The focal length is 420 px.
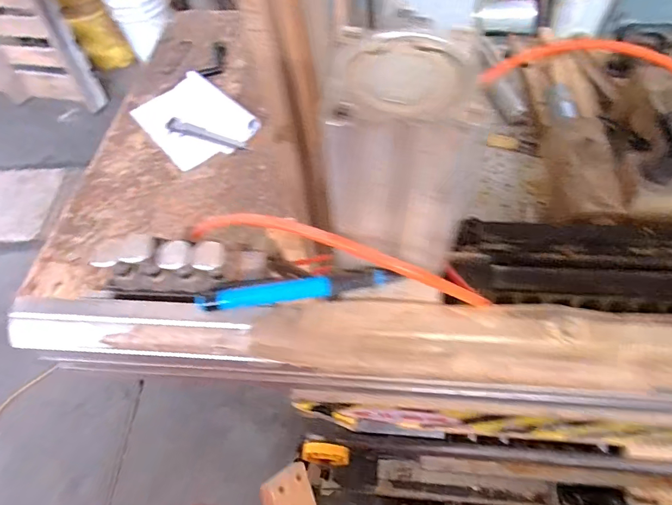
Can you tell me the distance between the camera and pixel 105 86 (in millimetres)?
2332

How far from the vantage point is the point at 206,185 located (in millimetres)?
1042

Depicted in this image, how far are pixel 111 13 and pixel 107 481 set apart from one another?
7.167 ft

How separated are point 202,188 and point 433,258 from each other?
898 mm

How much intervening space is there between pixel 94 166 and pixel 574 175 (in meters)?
1.07

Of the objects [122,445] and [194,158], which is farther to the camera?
[122,445]

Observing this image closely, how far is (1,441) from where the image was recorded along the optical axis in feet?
4.09

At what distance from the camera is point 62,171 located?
2.10m

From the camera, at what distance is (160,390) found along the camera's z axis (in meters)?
1.38

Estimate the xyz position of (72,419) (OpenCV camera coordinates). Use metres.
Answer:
(-0.826, 0.523, 1.307)

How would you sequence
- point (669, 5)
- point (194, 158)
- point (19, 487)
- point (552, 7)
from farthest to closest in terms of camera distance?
point (552, 7), point (669, 5), point (19, 487), point (194, 158)

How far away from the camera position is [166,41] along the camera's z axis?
4.416ft

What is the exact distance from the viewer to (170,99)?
1.19 meters

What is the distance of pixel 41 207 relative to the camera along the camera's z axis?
199.3 centimetres

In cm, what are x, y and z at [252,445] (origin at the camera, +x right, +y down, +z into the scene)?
(-26.7, 61.8, 133.7)

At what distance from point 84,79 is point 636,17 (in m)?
2.65

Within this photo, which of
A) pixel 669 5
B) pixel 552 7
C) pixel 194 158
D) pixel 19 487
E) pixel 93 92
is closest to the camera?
pixel 194 158

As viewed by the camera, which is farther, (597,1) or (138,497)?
(597,1)

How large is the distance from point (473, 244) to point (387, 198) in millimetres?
311

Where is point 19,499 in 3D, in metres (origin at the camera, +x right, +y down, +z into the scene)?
(-0.910, 0.710, 1.203)

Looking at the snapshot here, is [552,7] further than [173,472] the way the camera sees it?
Yes

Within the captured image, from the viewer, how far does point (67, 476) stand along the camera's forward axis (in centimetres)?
125.6

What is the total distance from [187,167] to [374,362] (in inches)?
38.04
